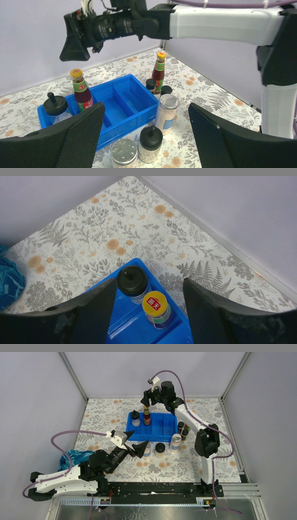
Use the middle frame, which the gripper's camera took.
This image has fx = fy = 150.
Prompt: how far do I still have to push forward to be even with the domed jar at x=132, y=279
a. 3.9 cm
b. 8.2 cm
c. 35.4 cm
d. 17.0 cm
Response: b

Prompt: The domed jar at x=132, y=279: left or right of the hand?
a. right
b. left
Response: b

